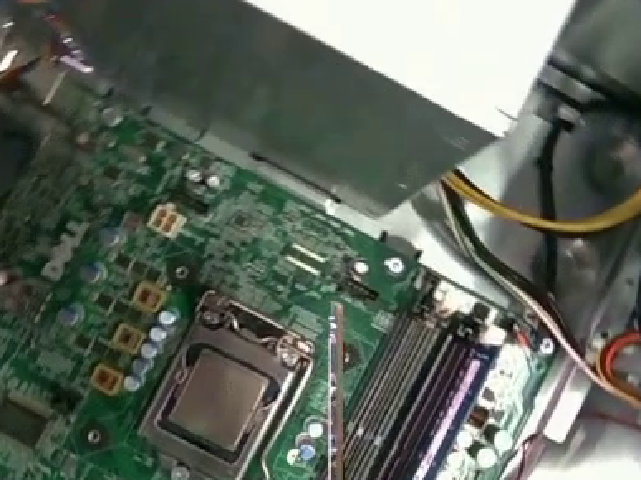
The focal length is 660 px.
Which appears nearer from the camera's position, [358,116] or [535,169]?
[358,116]

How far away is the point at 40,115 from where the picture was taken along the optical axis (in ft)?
0.780

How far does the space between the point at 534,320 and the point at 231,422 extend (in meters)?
0.132

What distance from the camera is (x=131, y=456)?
0.259 meters

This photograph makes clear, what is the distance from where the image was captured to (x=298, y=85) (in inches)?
6.60

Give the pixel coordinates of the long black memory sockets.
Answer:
(393,371)

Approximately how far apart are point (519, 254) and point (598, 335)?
1.91 inches

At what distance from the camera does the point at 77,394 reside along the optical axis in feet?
0.848

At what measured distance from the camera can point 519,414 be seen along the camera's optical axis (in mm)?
275

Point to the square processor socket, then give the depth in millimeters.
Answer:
(216, 403), 258 millimeters

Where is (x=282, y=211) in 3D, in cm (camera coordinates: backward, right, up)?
(-27.4, -1.6, 1.2)

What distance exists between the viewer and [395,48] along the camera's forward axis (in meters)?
0.136

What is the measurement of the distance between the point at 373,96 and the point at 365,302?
0.446ft

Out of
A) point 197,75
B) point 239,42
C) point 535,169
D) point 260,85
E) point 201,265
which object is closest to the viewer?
point 239,42

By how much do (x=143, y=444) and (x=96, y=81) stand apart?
15.3cm

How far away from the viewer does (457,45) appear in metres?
0.137

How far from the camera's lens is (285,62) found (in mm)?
156

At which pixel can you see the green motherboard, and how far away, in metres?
(22, 346), 0.259 metres

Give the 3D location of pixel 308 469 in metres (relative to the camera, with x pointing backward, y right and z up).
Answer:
(-0.264, -0.005, -0.094)

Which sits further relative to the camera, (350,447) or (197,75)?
(350,447)
